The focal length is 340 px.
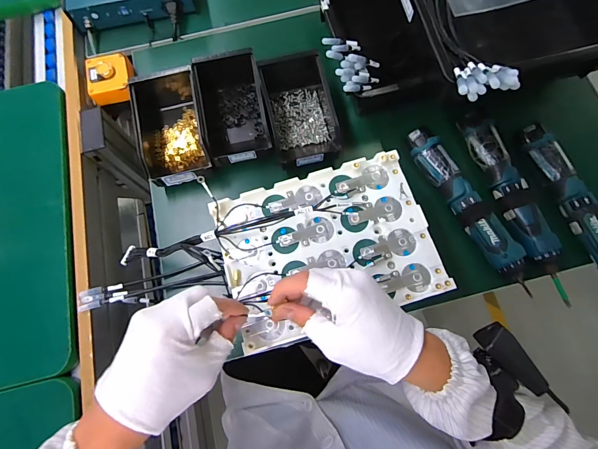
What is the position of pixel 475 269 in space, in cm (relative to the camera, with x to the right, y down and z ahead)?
(26.5, 6.8, 51.0)

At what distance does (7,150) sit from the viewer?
63.4 cm

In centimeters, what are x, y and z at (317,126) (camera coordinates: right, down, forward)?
(3.1, -16.9, 58.7)

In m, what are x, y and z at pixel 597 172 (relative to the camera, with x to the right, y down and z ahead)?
(0.533, -0.092, 0.608)

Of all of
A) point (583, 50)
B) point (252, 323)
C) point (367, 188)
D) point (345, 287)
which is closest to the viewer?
point (345, 287)

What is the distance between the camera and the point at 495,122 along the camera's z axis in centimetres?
54.8

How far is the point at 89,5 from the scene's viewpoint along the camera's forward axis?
62.0 cm

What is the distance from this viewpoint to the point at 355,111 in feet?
1.987

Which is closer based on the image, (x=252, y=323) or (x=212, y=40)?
(x=252, y=323)

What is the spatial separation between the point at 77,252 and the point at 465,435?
0.539m

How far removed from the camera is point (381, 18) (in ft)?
1.963

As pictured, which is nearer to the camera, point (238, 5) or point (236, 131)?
point (236, 131)

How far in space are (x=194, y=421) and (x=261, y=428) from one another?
0.266 meters

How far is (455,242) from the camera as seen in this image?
0.522 m

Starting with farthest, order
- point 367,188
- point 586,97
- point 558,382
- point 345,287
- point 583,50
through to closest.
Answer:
point 558,382 > point 586,97 > point 583,50 > point 367,188 > point 345,287

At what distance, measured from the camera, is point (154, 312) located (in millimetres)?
270

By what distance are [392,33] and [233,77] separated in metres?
0.293

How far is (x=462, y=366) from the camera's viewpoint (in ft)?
0.976

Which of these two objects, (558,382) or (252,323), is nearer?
(252,323)

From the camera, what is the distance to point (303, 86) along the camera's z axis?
61.2 centimetres

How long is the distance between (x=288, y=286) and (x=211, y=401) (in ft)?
2.414

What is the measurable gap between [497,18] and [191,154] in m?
0.556

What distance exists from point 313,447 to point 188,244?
0.318 m
